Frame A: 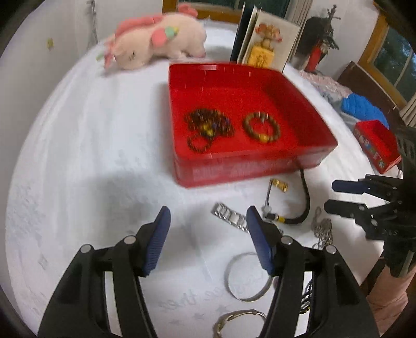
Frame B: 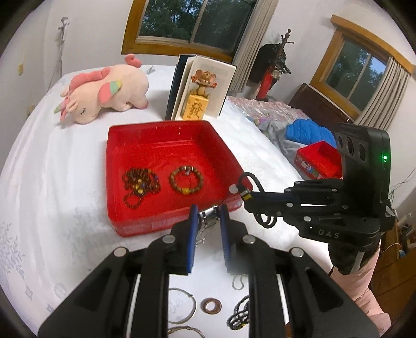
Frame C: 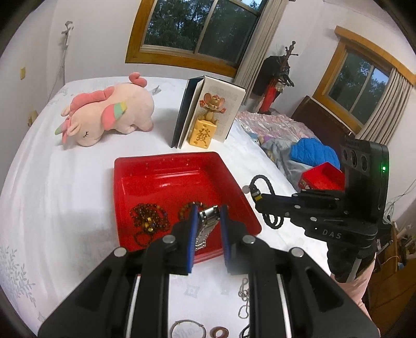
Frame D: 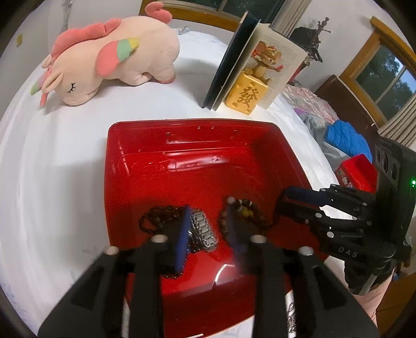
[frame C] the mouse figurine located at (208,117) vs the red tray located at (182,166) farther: mouse figurine
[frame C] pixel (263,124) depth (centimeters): 178.2
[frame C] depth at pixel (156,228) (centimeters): 28.4
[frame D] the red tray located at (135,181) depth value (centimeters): 19.6
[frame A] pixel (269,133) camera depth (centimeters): 26.9
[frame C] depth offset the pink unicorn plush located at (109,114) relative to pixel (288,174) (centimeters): -45.8
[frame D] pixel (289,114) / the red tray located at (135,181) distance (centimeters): 47.0
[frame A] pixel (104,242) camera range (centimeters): 15.2
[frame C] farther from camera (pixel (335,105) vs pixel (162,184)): pixel (335,105)
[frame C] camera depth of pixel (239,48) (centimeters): 175.7
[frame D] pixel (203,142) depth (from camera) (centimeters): 23.6
